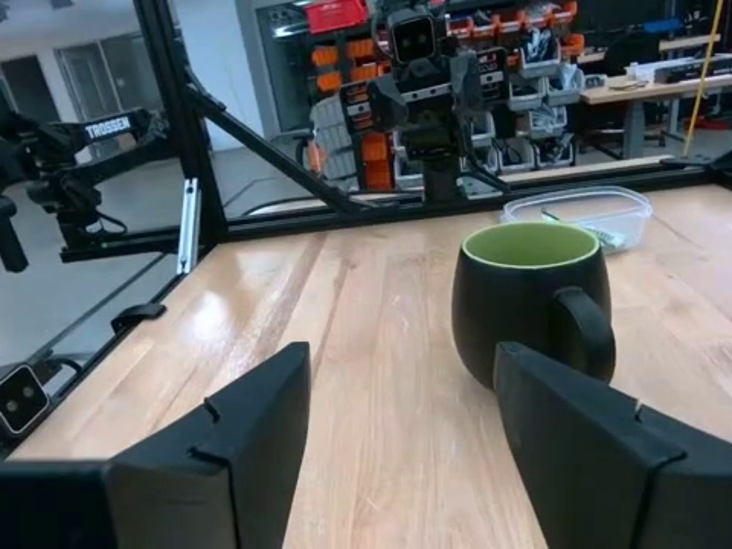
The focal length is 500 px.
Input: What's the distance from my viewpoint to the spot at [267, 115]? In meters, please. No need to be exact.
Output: Roughly 5.23 m from the viewpoint.
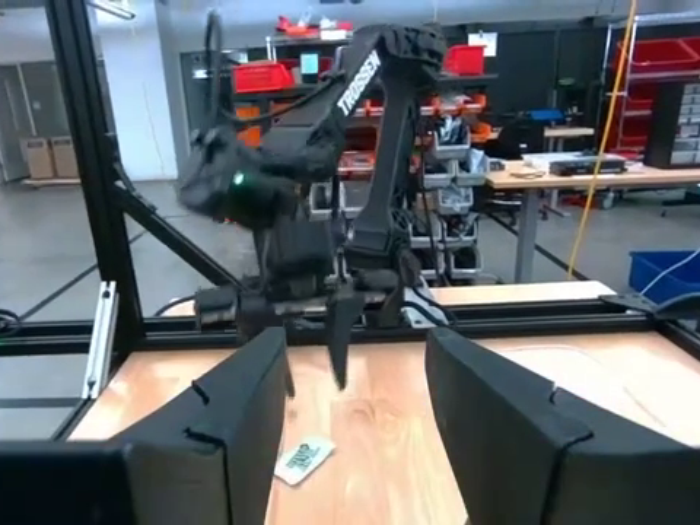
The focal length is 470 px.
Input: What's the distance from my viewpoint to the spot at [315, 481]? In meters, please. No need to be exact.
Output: Roughly 0.41 m from the viewpoint.
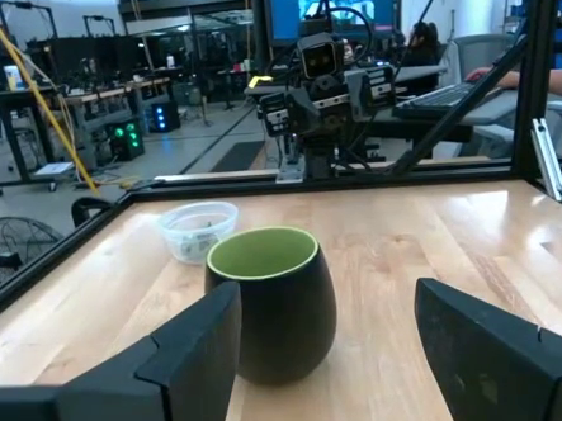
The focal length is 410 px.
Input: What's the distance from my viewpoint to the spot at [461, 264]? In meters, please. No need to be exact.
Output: Roughly 0.47 m from the viewpoint.
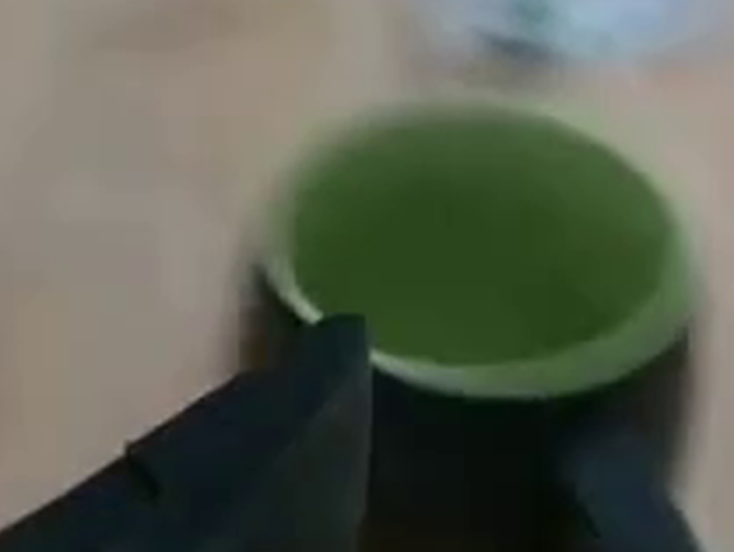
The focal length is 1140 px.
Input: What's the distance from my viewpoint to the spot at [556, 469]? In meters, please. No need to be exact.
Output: Roughly 0.20 m from the viewpoint.
